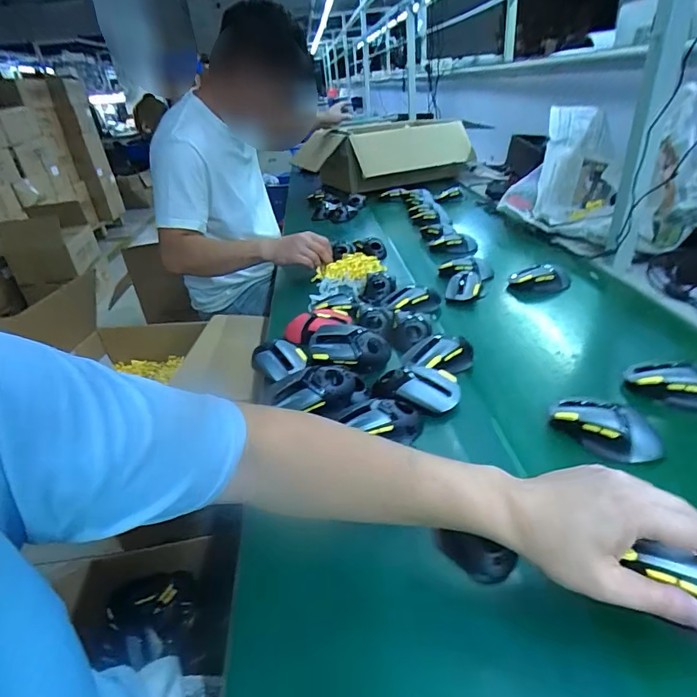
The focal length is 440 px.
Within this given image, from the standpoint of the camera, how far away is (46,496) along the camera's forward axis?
238 mm

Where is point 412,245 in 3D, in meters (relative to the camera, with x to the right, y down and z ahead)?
(0.175, -0.282, 1.205)

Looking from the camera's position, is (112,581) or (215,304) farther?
(215,304)

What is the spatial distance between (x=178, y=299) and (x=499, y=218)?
1.458 meters

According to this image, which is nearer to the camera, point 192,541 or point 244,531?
point 244,531

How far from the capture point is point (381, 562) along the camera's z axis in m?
0.406

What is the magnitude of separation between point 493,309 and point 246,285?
72.4cm

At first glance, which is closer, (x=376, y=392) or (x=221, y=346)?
(x=376, y=392)

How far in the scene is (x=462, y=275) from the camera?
0.864 metres

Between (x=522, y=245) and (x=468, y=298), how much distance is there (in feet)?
1.354

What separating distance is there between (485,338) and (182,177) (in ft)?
2.983

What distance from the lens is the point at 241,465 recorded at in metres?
0.359

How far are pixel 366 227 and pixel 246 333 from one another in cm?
51.0

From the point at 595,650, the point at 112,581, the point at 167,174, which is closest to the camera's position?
the point at 595,650

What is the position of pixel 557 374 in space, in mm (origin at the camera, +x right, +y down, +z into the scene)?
(304, 37, 641)

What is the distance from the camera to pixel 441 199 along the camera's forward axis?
59.44 inches

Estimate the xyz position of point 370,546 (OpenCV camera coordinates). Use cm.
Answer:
(2.1, 18.6, 41.4)

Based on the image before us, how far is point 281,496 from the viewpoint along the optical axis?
364 mm

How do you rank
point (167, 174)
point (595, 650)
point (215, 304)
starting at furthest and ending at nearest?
1. point (215, 304)
2. point (167, 174)
3. point (595, 650)

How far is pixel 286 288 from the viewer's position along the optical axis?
1023mm

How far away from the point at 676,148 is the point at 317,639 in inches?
40.59

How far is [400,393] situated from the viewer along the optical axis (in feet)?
1.863

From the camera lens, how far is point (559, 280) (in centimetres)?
85.2
